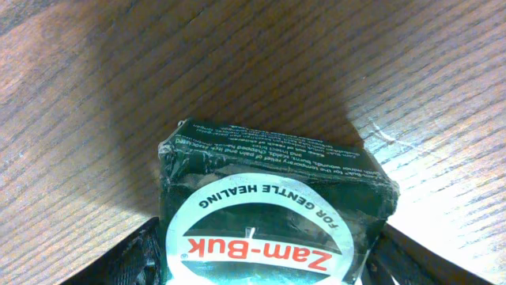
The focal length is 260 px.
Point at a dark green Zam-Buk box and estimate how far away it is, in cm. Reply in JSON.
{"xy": [278, 202], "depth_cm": 6.7}
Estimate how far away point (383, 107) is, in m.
0.082
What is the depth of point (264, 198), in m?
0.067
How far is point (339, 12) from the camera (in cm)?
7.4
